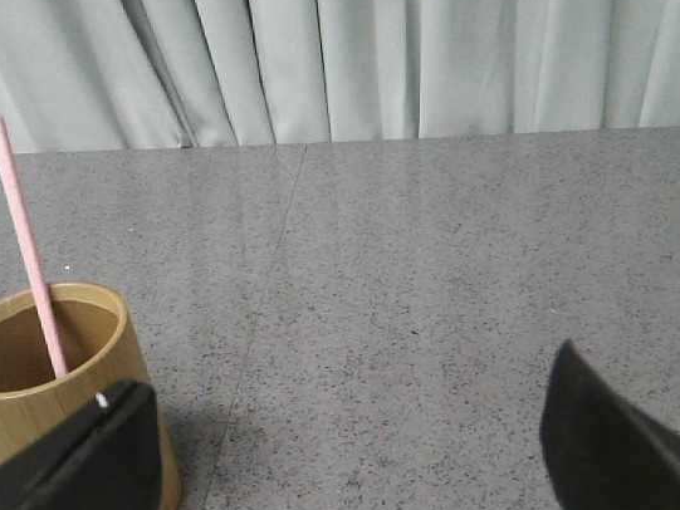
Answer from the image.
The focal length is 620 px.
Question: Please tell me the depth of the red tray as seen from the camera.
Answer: not in the image

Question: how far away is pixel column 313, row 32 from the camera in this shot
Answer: 69 cm

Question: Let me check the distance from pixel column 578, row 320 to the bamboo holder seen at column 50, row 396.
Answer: 36 cm

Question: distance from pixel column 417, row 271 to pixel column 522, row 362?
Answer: 13 cm

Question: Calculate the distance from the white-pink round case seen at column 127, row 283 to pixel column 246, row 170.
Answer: not in the image

